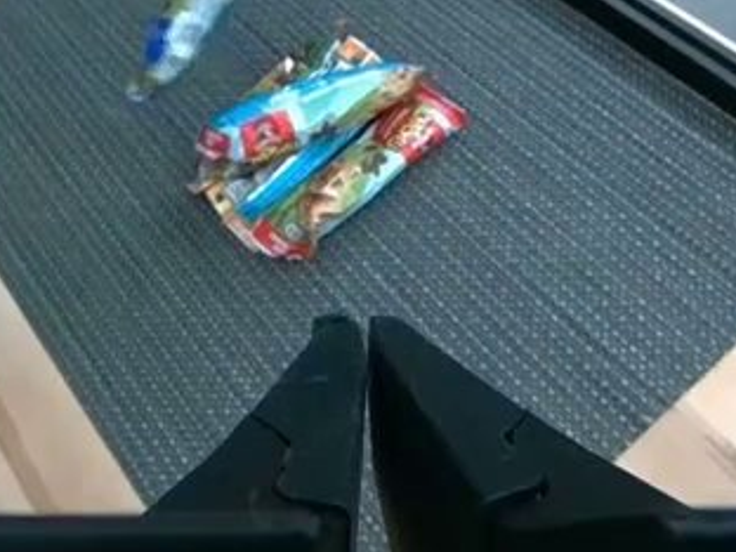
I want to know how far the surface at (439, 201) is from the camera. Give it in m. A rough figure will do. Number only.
0.41
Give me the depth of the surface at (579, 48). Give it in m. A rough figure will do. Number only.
0.45
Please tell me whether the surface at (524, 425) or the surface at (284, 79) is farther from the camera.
surface at (284, 79)
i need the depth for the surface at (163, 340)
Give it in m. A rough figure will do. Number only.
0.39
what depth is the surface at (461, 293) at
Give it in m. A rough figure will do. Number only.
0.39
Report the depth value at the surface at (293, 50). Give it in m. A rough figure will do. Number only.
0.46
